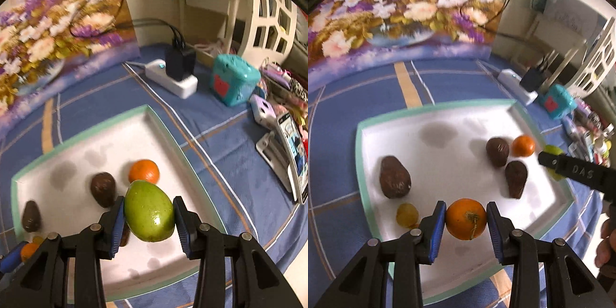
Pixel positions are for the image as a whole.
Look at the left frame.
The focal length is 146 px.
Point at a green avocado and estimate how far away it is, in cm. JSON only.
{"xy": [148, 210], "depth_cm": 9.9}
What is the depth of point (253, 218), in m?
0.16
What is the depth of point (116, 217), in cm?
9.0
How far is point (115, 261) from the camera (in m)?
0.16
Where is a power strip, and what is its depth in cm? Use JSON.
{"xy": [172, 78], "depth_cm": 24.5}
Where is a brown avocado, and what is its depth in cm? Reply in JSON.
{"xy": [103, 189], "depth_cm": 17.1}
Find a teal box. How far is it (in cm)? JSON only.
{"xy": [234, 78], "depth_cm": 18.8}
